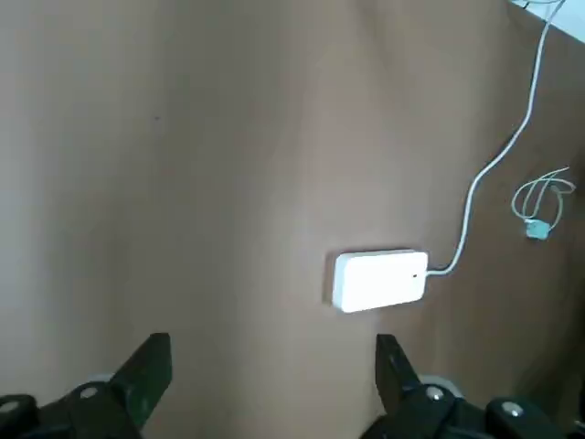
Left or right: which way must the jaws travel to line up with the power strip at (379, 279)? Right!
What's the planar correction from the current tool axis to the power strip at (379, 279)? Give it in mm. Move 138 mm right and 88 mm down.
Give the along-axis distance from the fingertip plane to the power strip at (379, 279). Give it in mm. 404 mm or so.
